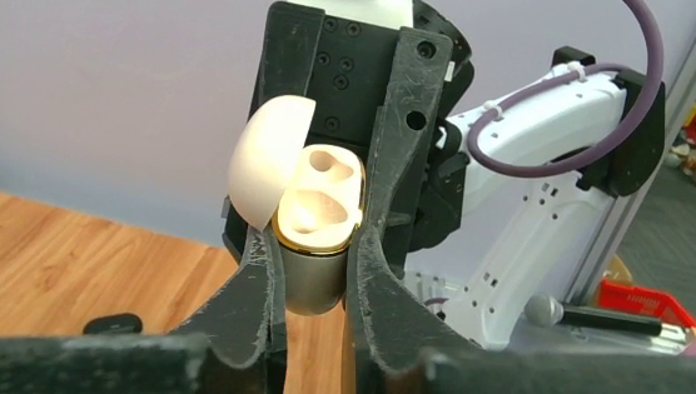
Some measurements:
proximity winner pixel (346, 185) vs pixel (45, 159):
Pixel (346, 185).
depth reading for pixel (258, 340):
0.074 m.
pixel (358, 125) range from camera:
0.226 m.
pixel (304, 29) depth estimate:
0.209 m.
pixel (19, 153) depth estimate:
0.861 m.
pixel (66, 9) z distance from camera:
0.756 m.
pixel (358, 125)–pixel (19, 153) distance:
0.839 m.
